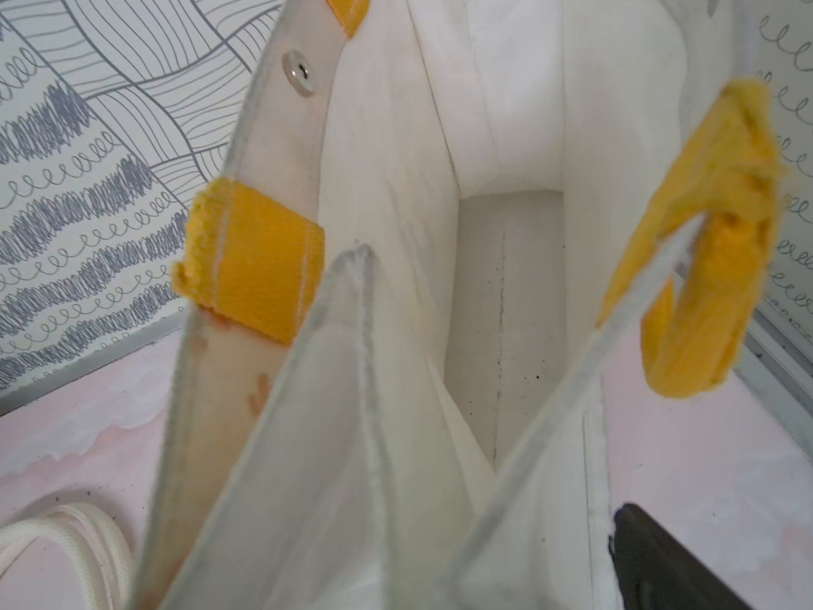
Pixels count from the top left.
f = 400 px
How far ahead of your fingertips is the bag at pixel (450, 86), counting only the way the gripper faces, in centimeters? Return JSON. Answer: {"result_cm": 23.2}
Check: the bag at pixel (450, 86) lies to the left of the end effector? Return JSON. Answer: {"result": false}
